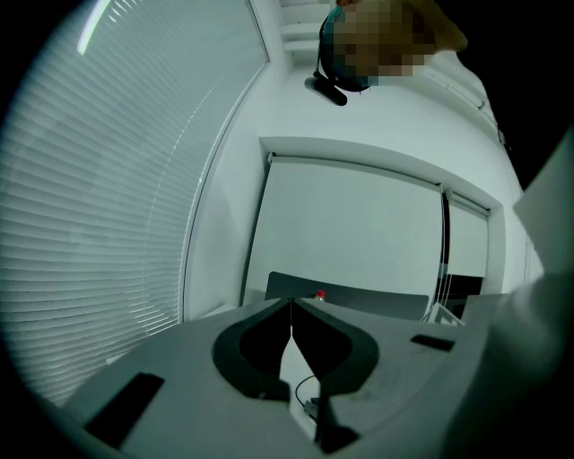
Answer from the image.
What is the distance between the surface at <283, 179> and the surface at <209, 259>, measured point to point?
I'd say 58.1 centimetres.
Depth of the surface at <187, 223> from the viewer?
About 41.6 centimetres.
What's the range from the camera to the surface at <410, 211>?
63.0 centimetres, roughly.
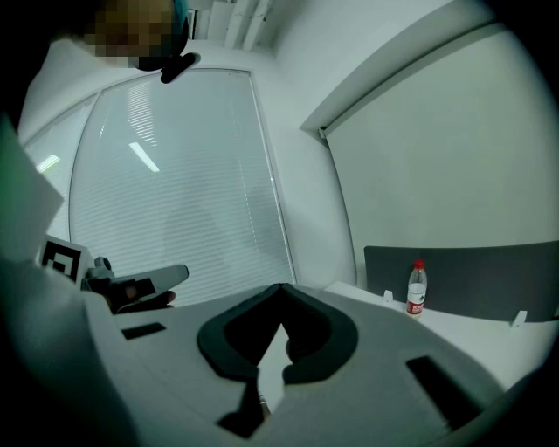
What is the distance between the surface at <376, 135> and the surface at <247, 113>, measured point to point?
I'd say 66.9 centimetres.
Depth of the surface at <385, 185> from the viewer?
About 47.2 centimetres.
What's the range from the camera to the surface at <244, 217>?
58.1 centimetres, roughly.
